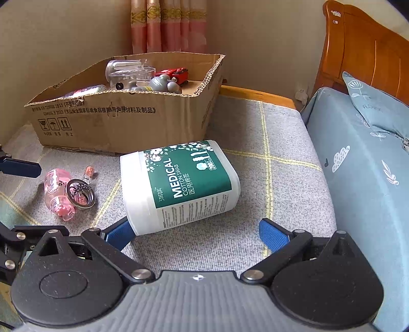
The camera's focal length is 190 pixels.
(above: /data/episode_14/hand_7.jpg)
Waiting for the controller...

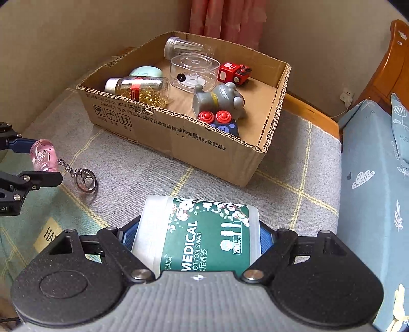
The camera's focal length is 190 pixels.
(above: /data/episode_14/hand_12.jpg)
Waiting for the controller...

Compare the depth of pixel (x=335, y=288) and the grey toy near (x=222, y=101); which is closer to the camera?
pixel (x=335, y=288)
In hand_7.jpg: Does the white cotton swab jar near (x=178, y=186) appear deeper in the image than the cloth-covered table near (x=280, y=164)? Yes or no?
No
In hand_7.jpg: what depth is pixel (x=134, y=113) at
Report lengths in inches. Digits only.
6.3
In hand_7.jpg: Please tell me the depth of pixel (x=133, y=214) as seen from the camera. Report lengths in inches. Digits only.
4.5
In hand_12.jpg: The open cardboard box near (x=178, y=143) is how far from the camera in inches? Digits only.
8.0
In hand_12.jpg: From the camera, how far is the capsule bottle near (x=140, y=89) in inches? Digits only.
9.0
